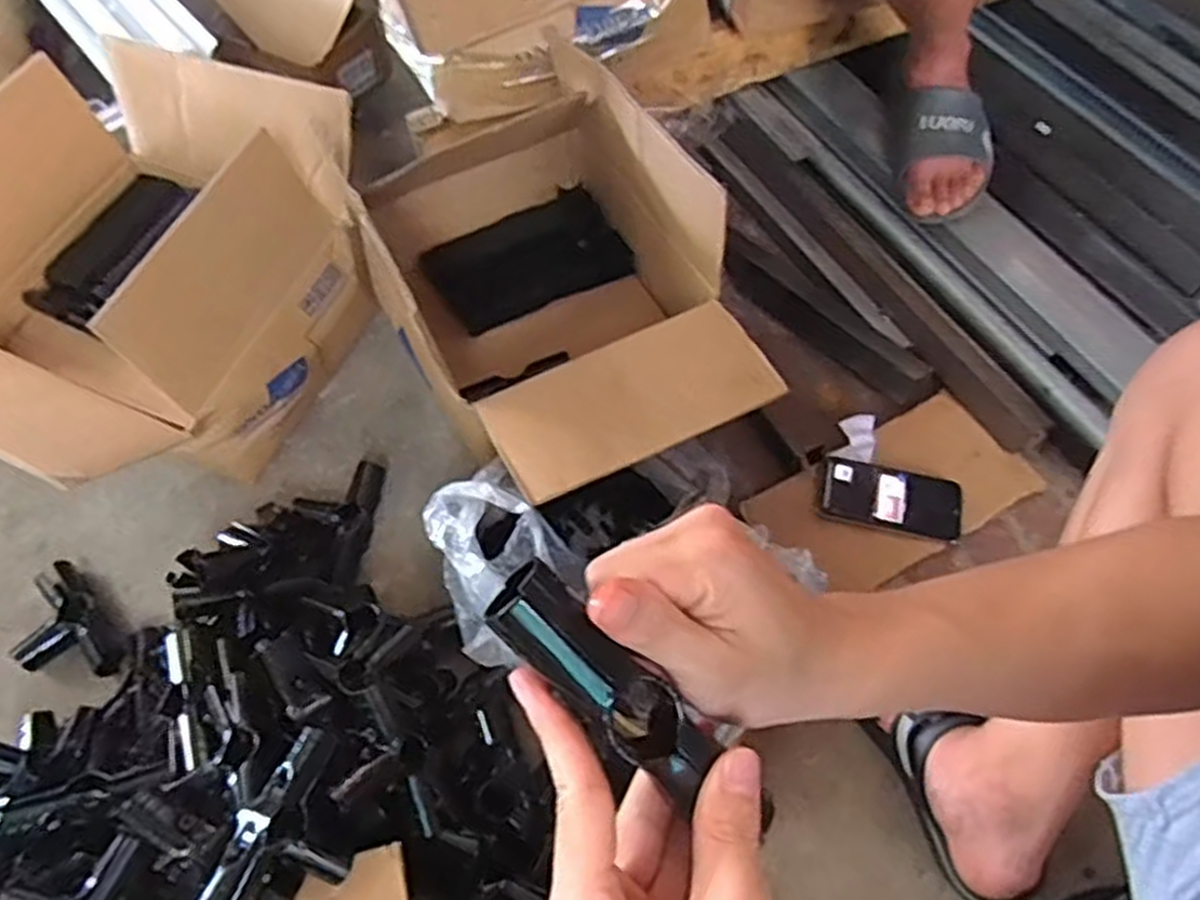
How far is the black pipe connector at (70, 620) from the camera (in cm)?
82.4
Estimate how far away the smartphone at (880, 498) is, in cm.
84.6
